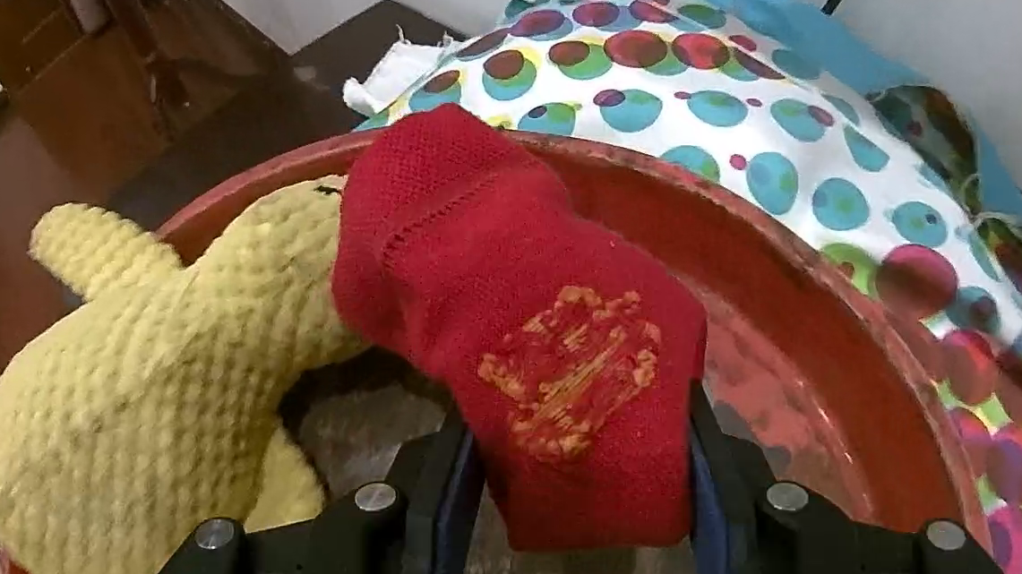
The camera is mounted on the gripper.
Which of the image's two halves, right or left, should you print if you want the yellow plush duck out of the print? right
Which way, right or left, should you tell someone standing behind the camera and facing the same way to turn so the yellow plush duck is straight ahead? left
